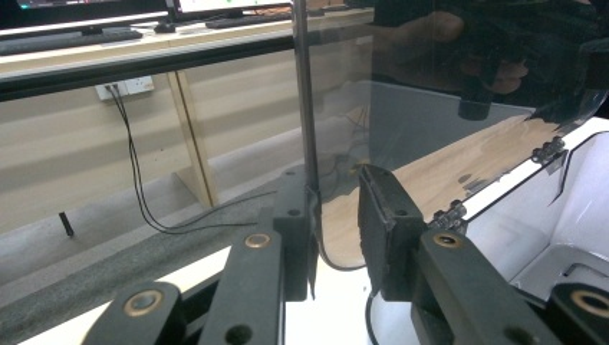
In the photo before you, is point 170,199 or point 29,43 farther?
point 170,199

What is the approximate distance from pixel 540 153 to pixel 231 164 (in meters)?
1.643

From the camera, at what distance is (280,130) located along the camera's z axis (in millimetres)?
1514

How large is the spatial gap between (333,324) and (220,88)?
3.959 feet

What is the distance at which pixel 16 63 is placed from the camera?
2.841 ft

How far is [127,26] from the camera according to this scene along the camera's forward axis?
130.1cm

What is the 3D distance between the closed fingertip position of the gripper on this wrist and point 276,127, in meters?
1.407

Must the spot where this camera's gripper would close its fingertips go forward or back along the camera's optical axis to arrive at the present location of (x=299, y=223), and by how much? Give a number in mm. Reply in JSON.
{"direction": "back", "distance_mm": 36}

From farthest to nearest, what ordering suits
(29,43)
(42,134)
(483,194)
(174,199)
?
1. (174,199)
2. (29,43)
3. (42,134)
4. (483,194)

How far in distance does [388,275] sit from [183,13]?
1566 mm

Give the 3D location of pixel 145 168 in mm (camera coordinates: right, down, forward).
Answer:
(-609, -15, 1188)

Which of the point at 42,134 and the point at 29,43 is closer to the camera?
the point at 42,134

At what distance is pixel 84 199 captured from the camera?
1.116m

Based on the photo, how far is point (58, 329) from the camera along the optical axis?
0.768ft

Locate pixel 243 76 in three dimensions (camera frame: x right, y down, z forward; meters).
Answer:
(-0.257, -0.400, 1.298)

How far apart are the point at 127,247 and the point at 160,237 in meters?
0.129

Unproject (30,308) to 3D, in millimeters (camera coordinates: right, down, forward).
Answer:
(-936, 462, 1058)

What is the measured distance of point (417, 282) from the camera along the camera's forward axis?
73 mm

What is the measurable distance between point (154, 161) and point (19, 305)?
0.656 m

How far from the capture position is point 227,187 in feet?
5.202

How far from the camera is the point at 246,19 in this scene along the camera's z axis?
1.420 m

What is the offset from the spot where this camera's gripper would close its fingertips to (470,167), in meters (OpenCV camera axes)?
(0.079, -0.010, 0.053)

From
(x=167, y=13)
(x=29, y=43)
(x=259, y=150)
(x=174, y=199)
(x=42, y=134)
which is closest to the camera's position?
(x=42, y=134)

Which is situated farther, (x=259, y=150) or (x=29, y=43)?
(x=259, y=150)

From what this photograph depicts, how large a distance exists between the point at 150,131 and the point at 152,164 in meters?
0.134

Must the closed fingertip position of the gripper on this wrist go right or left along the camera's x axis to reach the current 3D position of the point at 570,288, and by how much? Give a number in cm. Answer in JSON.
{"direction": "right", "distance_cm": 4.0}

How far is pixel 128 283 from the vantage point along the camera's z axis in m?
1.123
